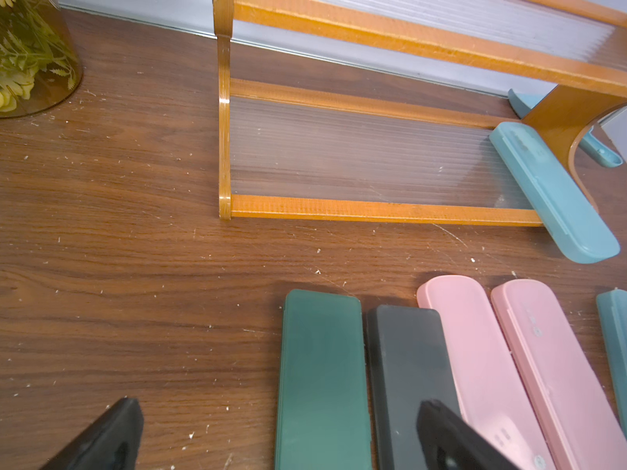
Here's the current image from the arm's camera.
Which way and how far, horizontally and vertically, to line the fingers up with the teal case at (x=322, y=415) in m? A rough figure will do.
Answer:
0.03 right / 0.10 down
